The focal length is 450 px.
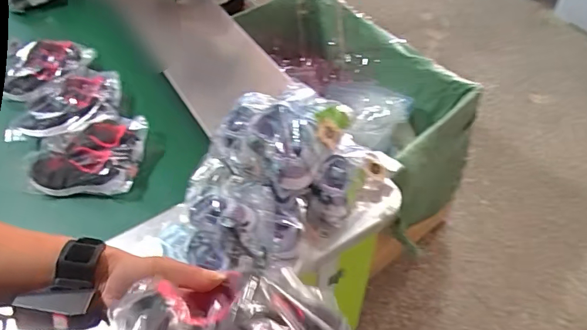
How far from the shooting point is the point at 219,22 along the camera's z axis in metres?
1.315

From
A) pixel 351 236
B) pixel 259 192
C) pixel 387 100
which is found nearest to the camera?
pixel 259 192

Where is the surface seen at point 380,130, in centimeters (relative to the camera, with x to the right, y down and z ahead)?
(24.8, -9.8, 128.4)

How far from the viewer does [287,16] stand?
149.8 centimetres

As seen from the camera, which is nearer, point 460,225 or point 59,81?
point 59,81

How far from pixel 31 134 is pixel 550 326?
60.01 inches

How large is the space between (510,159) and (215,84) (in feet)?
3.914

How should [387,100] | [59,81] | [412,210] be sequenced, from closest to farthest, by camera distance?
[59,81] → [412,210] → [387,100]

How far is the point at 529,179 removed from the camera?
1742 millimetres

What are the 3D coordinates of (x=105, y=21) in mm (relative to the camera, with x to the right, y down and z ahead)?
(-512, -392, 1231)

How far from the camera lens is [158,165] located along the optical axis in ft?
3.159

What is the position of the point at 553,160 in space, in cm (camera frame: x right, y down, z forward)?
(104.5, -1.8, 180.9)

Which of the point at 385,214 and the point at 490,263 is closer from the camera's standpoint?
the point at 385,214

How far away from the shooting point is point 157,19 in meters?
1.460

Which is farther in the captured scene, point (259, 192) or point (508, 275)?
point (508, 275)

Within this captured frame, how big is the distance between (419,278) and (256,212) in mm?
918

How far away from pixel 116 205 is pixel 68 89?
306 mm

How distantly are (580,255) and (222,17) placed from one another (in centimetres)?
141.1

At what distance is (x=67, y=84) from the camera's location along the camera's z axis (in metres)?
1.009

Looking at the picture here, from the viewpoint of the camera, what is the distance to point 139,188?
0.938m

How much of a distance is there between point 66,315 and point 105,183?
54.8 centimetres

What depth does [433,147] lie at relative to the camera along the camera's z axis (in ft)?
3.554

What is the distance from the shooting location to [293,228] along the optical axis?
0.737 meters
